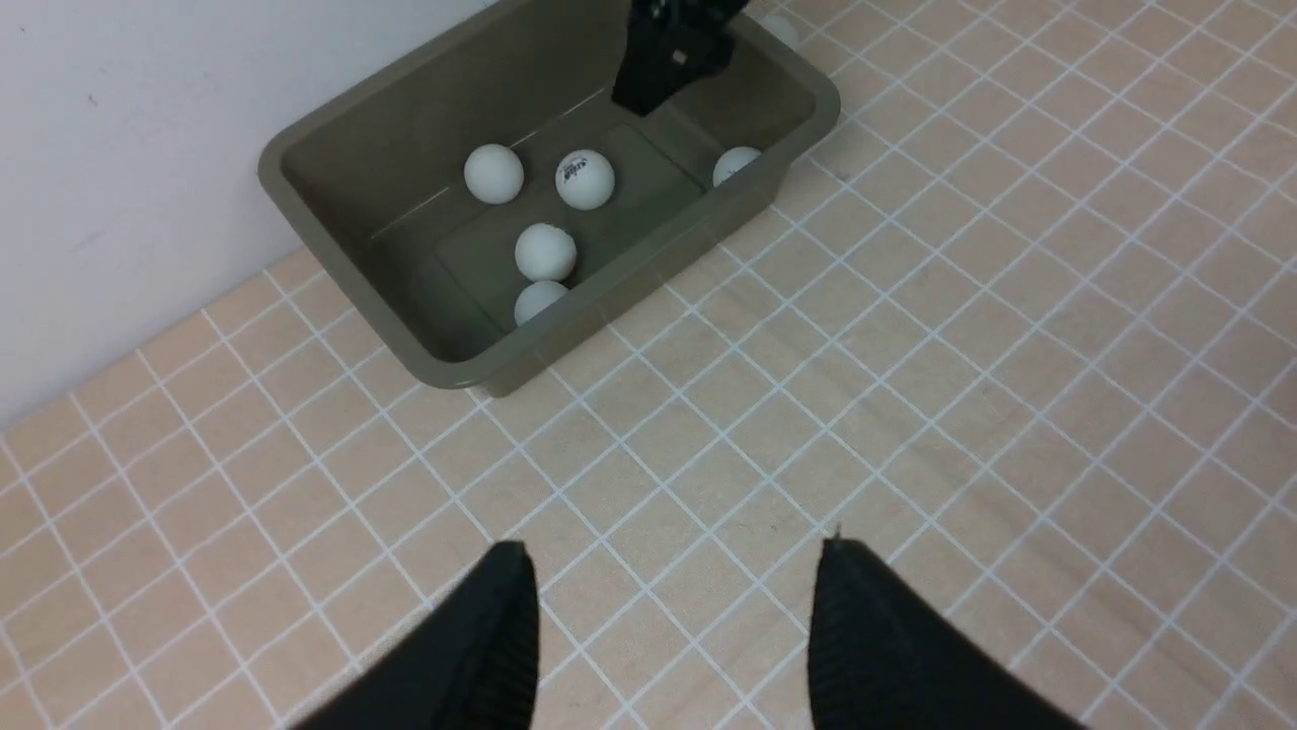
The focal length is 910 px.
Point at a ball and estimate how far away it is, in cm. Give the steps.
Pixel: (492, 168)
Opposite edges: (493, 144), (493, 204)
Size in pixels = 204 − 144 = 60 px
Real size ≈ 4.0 cm
Distance from the camera = focal length × real size / size in pixels = 910 × 4.0 / 60 = 60.7 cm
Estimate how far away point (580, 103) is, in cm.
68.4
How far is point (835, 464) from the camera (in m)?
0.533
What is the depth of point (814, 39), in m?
0.700
